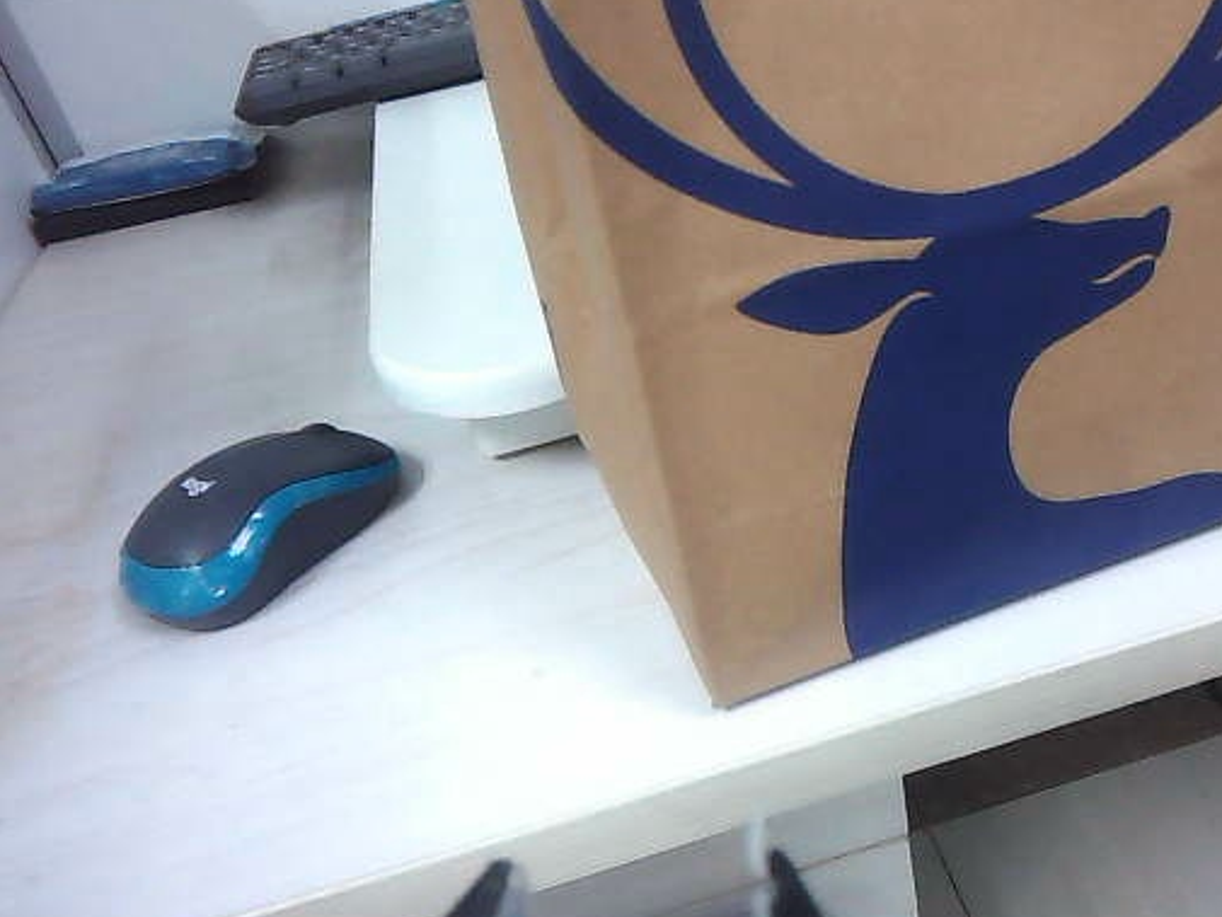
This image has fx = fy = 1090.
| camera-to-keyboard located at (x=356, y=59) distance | 61.4 cm |
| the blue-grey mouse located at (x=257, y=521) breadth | 5.0 cm |
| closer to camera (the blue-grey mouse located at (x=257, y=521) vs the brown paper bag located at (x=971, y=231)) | The brown paper bag |
